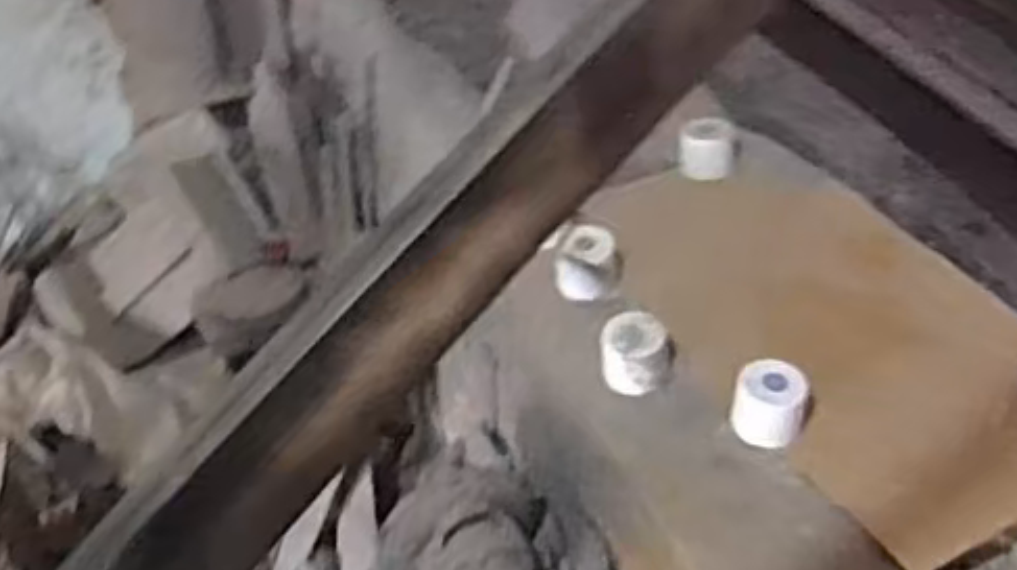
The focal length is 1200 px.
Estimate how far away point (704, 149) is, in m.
1.457
